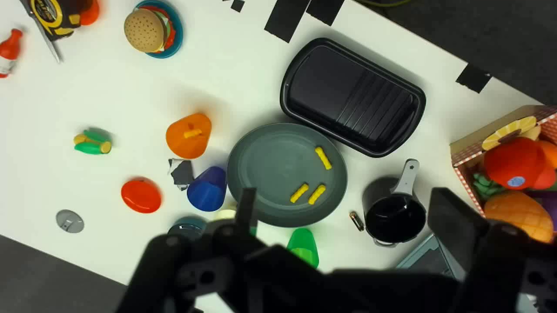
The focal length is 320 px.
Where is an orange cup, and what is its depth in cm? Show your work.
Location: (188, 131)
Endpoints: (167, 129), (208, 139)
Apparent size = √((208 - 167)² + (139 - 129)²) = 42 px
Real size ≈ 7.5 cm
Distance = focal length · real size / apparent size = 320 · 7.5 / 42 = 57.1 cm
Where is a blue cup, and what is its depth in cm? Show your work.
Location: (207, 187)
Endpoints: (194, 206), (225, 175)
Apparent size = √((225 - 194)² + (206 - 175)²) = 44 px
Real size ≈ 9.1 cm
Distance = focal length · real size / apparent size = 320 · 9.1 / 44 = 66.2 cm
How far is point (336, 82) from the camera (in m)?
0.579
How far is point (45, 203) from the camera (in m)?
0.810
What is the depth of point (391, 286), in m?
0.091
